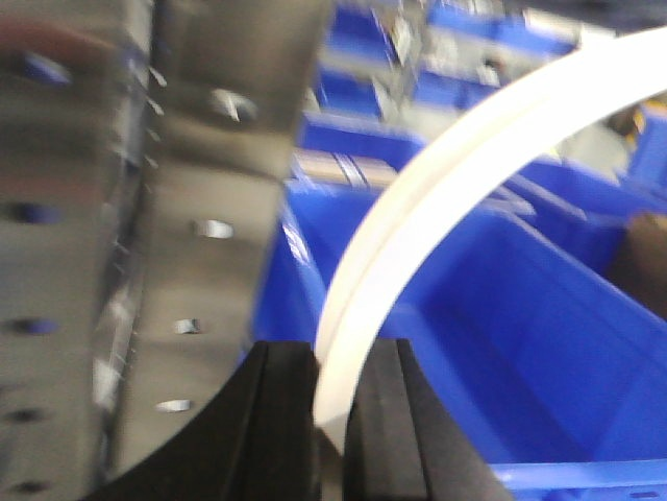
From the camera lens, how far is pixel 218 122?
0.19 m

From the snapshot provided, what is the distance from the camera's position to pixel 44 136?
164 mm

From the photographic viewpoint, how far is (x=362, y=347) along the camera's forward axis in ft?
0.31

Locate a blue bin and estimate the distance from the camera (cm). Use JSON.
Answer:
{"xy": [542, 346], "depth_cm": 57.1}

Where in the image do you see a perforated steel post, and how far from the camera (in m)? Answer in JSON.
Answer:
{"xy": [157, 240], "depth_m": 0.206}

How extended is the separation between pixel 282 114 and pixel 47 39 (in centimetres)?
7.9

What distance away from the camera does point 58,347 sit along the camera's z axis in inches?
7.93

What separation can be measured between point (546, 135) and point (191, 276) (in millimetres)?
163

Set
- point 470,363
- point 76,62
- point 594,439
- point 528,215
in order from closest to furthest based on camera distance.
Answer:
point 76,62
point 594,439
point 470,363
point 528,215

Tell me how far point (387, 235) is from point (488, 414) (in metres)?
0.51

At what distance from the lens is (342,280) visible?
10.4 centimetres

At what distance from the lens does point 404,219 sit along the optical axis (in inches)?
3.70

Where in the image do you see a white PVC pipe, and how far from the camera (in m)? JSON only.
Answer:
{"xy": [438, 199], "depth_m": 0.092}

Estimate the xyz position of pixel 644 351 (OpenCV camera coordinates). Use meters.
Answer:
(0.287, 0.110, 0.458)

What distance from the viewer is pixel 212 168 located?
19.7 centimetres

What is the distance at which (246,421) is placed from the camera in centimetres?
8.2

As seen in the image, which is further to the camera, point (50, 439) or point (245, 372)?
point (50, 439)

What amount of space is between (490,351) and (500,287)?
8.0 centimetres

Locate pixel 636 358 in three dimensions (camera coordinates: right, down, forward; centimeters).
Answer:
(28.4, 11.8, 46.4)

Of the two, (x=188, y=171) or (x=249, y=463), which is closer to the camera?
(x=249, y=463)
